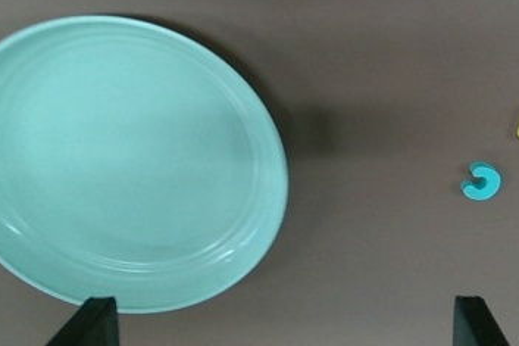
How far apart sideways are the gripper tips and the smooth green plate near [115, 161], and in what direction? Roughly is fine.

left: 12 cm

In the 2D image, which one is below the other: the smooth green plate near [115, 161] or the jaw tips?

the jaw tips

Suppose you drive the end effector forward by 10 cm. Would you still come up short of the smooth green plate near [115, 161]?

yes

